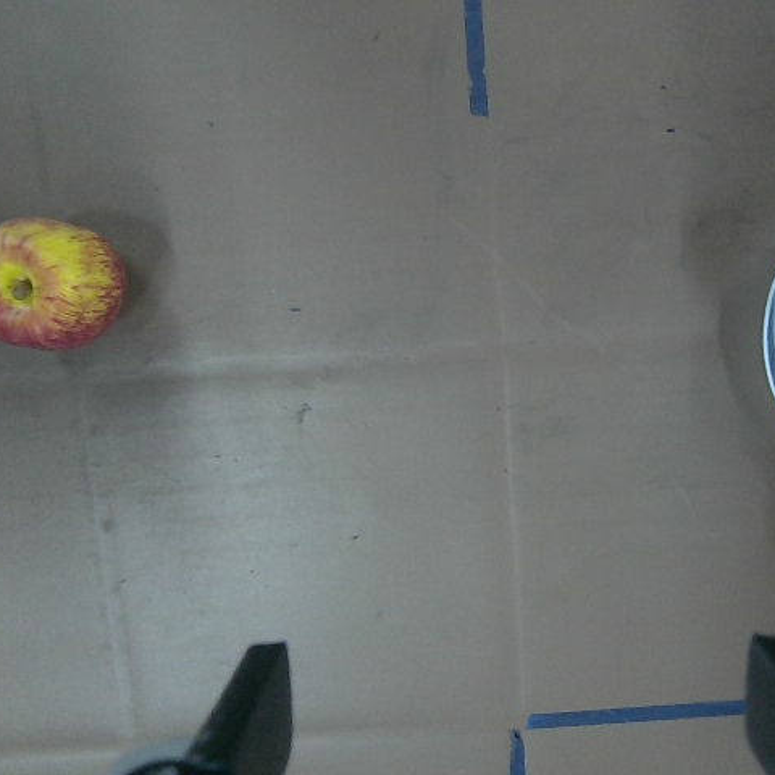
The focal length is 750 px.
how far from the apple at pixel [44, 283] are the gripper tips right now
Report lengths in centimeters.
Roughly 32.5 cm.
